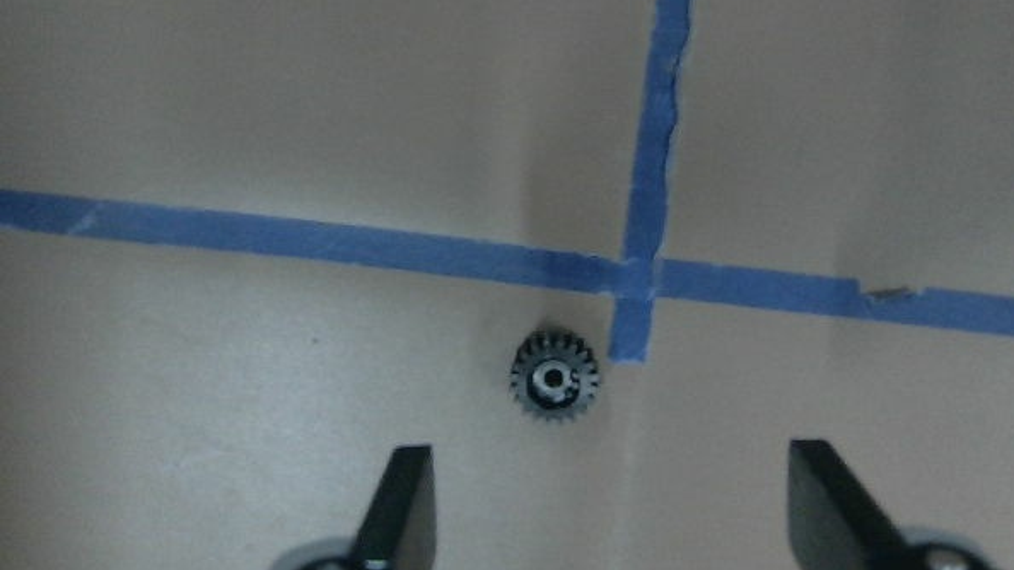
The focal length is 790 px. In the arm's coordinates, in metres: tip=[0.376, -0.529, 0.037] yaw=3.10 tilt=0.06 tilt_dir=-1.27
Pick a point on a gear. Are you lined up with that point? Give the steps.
Gear: pixel (555, 371)
Going straight down, the gripper lands at: (600, 406)
Offset right in the picture: about -0.011 m
Offset up in the picture: about 0.011 m
Picture right, in the arm's axes = (cos(yaw), sin(yaw)) = (cos(3.10), sin(3.10)) = (-0.999, 0.042)
Picture up, in the arm's axes = (-sin(yaw), cos(yaw)) = (-0.042, -0.999)
Move = offset right * picture right + offset up * picture up = -0.011 * (-0.999, 0.042) + 0.011 * (-0.042, -0.999) = (0.011, -0.011) m
New position = tip + move = (0.376, -0.529) + (0.011, -0.011) = (0.387, -0.540) m
Distance to move = sqrt(0.011^2 + (-0.011)^2) = 0.016 m
Lined up (within 0.02 m)? 0.016 < 0.02, so yes
